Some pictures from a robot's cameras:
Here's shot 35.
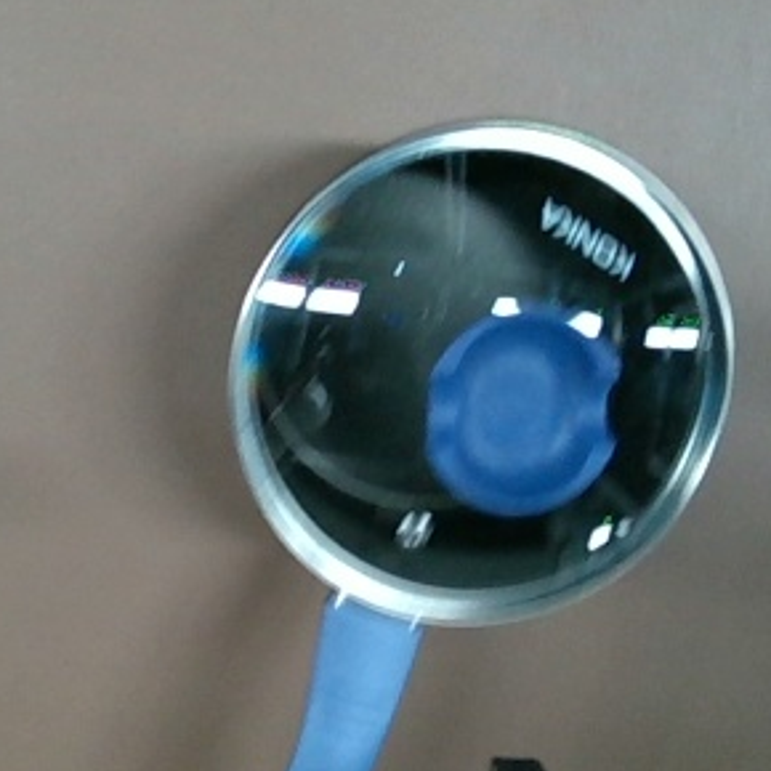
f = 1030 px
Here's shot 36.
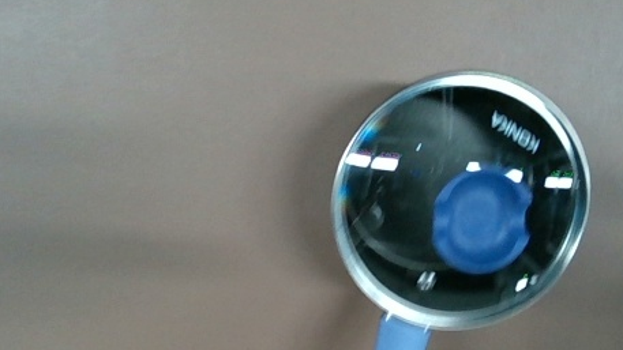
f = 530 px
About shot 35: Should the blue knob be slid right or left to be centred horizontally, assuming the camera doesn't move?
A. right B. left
B.
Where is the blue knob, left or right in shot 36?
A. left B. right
B.
